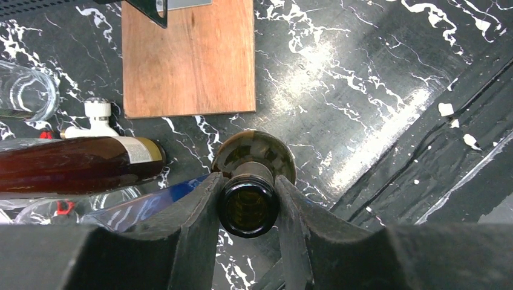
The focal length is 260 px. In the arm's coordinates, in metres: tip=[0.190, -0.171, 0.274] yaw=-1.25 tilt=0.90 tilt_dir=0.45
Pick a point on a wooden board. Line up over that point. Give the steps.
Wooden board: pixel (189, 60)
Going straight down, the gripper lands at: (247, 178)
Offset right in the picture ≈ -0.135 m
Offset up in the picture ≈ 0.158 m
Picture right, in the arm's axes = (cos(yaw), sin(yaw)) = (cos(-1.25), sin(-1.25)) = (0.315, -0.949)
Picture up, in the arm's axes = (-sin(yaw), cos(yaw)) = (0.949, 0.315)
Move = offset right · picture right + offset up · picture up = -0.135 · (0.315, -0.949) + 0.158 · (0.949, 0.315) = (0.107, 0.178) m
New position = tip + move = (0.190, -0.171) + (0.107, 0.178) = (0.297, 0.007) m
Length of the move = √(0.107² + 0.178²) = 0.208 m
Lined up already (within 0.02 m)? 0.208 ≥ 0.02, so no
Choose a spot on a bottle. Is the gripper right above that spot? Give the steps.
Bottle: pixel (77, 166)
Going straight down, the gripper lands at: (247, 178)
Offset right in the picture ≈ -0.191 m
Offset up in the picture ≈ -0.001 m
Picture right, in the arm's axes = (cos(yaw), sin(yaw)) = (cos(-1.25), sin(-1.25)) = (0.315, -0.949)
Picture up, in the arm's axes = (-sin(yaw), cos(yaw)) = (0.949, 0.315)
Move = offset right · picture right + offset up · picture up = -0.191 · (0.315, -0.949) + (-0.001) · (0.949, 0.315) = (-0.061, 0.181) m
New position = tip + move = (0.190, -0.171) + (-0.061, 0.181) = (0.129, 0.010) m
Length of the move = √((-0.061)² + 0.181²) = 0.191 m
Lined up (within 0.02 m)? 0.191 ≥ 0.02, so no
